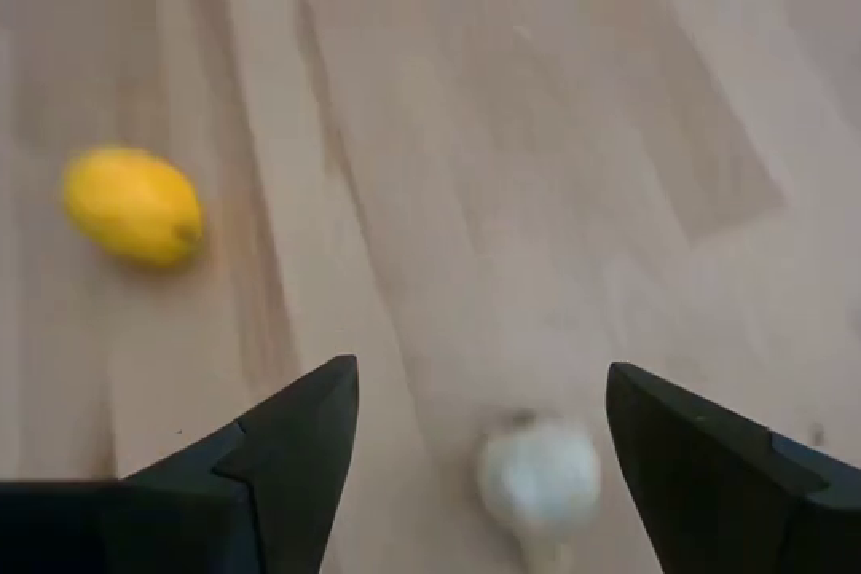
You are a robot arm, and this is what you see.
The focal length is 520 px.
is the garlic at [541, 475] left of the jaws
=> No.
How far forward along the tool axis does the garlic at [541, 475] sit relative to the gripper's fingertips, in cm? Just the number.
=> 4.4
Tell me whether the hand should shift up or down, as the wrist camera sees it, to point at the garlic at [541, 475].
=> down
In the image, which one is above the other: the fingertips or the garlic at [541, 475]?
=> The fingertips.
